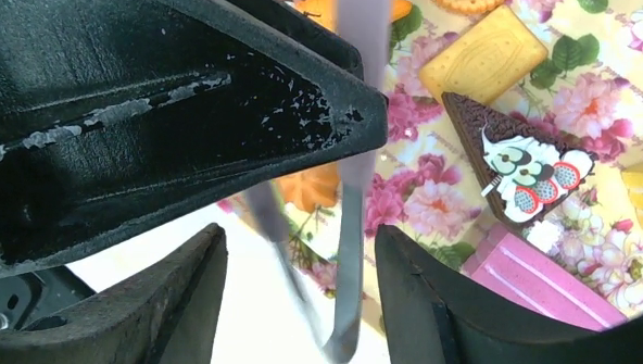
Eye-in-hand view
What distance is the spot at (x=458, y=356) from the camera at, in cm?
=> 7.3 cm
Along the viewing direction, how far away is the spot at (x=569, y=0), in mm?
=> 235 mm
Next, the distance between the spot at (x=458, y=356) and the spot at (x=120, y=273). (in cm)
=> 27.2 cm
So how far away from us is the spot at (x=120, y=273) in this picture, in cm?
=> 29.8 cm
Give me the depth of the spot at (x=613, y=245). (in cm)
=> 23.7 cm
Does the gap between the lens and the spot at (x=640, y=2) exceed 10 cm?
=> yes
